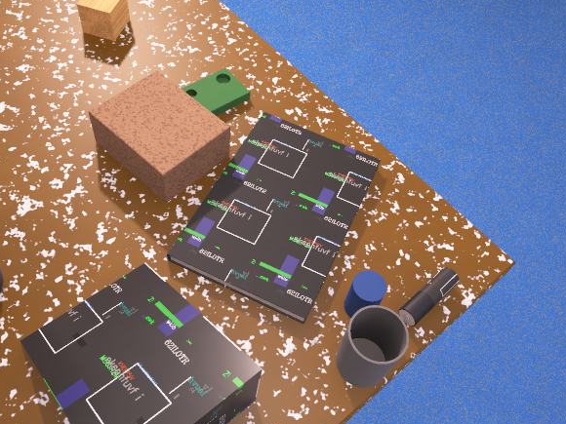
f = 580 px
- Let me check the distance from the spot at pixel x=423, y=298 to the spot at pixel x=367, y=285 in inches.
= 2.5
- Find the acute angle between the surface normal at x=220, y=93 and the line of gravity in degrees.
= 0
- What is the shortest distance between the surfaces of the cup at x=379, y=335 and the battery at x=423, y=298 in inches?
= 1.4
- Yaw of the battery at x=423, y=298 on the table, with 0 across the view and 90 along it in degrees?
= 43
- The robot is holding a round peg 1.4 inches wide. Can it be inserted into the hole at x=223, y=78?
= no
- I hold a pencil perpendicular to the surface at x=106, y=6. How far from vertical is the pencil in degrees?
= 1
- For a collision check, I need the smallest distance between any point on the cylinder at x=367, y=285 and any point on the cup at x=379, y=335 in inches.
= 0.6
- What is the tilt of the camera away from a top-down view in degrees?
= 34
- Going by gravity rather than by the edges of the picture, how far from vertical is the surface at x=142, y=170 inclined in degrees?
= 0
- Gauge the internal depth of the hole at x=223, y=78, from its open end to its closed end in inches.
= 0.3
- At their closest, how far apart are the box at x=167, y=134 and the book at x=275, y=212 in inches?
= 0.3
